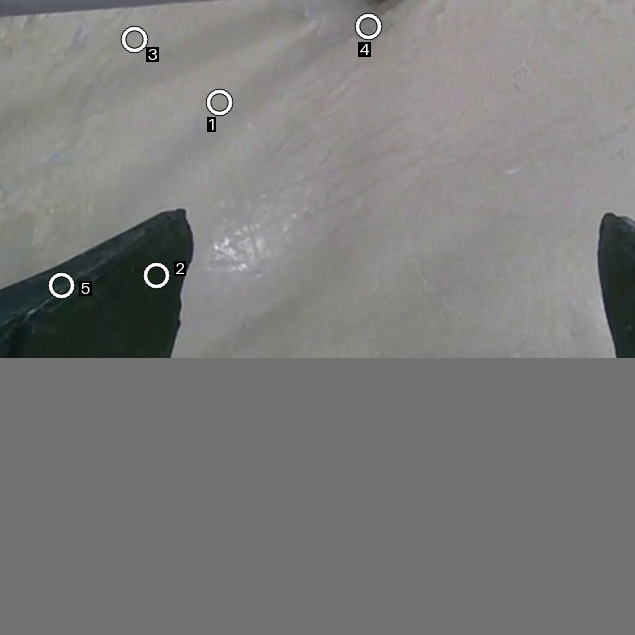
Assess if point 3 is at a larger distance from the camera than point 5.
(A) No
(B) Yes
B
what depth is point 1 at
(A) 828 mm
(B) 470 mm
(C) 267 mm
C
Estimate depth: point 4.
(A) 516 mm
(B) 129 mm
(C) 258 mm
C
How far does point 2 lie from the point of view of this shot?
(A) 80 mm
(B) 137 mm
B
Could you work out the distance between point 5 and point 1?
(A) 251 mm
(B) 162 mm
B
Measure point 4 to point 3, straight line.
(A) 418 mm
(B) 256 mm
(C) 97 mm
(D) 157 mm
C
